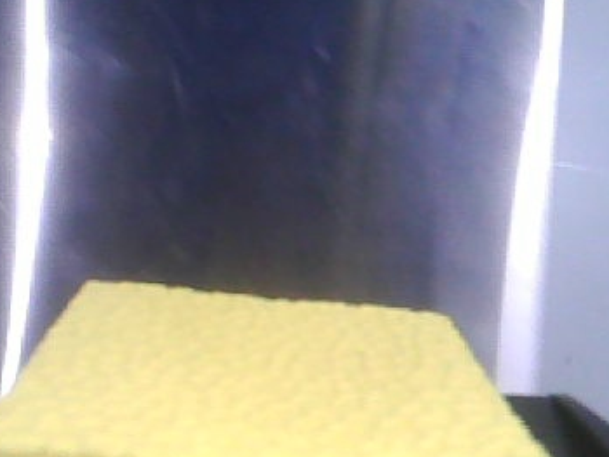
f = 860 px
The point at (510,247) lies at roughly 9.0 inches from the camera.
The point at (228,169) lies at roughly 9.0 inches from the camera.
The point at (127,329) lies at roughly 3.8 inches from the camera.
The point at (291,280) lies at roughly 8.7 inches from the camera.
